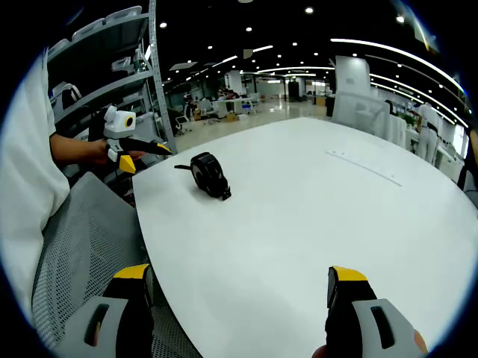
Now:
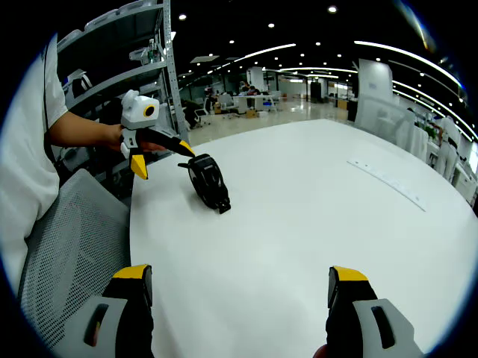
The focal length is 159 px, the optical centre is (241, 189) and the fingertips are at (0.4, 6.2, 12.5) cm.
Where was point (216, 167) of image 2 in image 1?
[217, 162]
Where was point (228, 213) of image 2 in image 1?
[229, 201]
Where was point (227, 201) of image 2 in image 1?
[228, 190]
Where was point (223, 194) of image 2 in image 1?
[224, 184]
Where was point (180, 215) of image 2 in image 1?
[184, 208]
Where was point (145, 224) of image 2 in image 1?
[152, 221]
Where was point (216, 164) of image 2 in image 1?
[216, 159]
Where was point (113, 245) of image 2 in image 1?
[126, 241]
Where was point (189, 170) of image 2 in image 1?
[192, 167]
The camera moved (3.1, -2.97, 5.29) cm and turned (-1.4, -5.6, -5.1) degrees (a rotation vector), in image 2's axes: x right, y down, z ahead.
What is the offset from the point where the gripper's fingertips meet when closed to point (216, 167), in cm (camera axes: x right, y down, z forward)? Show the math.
Same point in image 1: (217, 162)
Lens distortion: small
With the camera's turn undone = (217, 162) rotated by (1.4, 5.6, 5.1) degrees = (235, 157)
Shift in x = 235 - 216 = 19 px
Pixels from centre = 235 - 241 = -6 px
Depth = (focal length * move right - pixels from centre * move ahead) / shift = (159 * 3.1 - (-6) * 5.29) / 19 = (492.9 - (-31.74)) / 19 = 524.64 / 19 = 27.6 cm
Right of the camera = (x - centre x) * depth / focal length = (216 - 241) * 27.6 / 159 = -4.3 cm
Down from the camera = (y - centre y) * depth / focal length = (167 - 189) * 27.6 / 159 = -3.8 cm
From the fingertips = (right, down, depth) - fingertips = (-4.3, -3.8, 27.6) - (0.4, 6.2, 12.5) = (-4.7, -10.0, 15.1) cm
If I closed now, would that point be between the fingertips? no
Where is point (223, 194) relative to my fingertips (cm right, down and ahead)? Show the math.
Same point in image 1: (224, 184)
Lens distortion: small
With the camera's turn undone = (224, 184) rotated by (1.4, 5.6, 5.1) degrees = (240, 179)
Shift in x = 240 - 223 = 17 px
Pixels from centre = 240 - 241 = -1 px
Depth = (focal length * move right - pixels from centre * move ahead) / shift = (159 * 3.1 - (-1) * 5.29) / 17 = (492.9 - (-5.29)) / 17 = 498.19 / 17 = 29.3 cm
Right of the camera = (x - centre x) * depth / focal length = (223 - 241) * 29.3 / 159 = -3.3 cm
Down from the camera = (y - centre y) * depth / focal length = (194 - 189) * 29.3 / 159 = 0.9 cm
From the fingertips = (right, down, depth) - fingertips = (-3.3, 0.9, 29.3) - (0.4, 6.2, 12.5) = (-3.7, -5.3, 16.8) cm
If I closed now, would that point be between the fingertips? no
